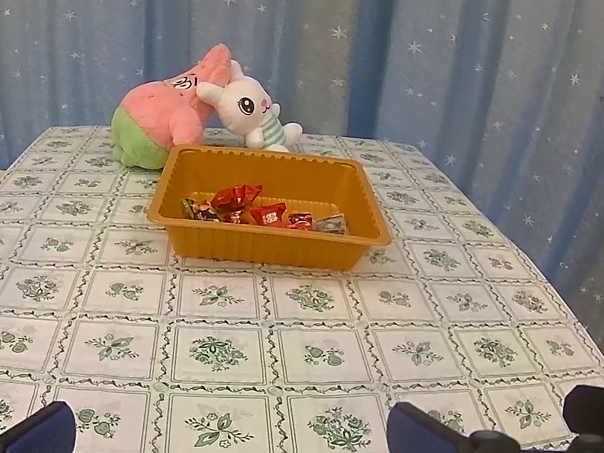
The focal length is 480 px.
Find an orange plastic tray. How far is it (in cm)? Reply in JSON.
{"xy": [321, 186], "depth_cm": 66.8}
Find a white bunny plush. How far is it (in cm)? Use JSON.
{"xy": [246, 108], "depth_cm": 72.0}
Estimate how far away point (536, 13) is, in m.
0.74
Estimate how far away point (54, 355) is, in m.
0.42
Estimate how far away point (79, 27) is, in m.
0.96
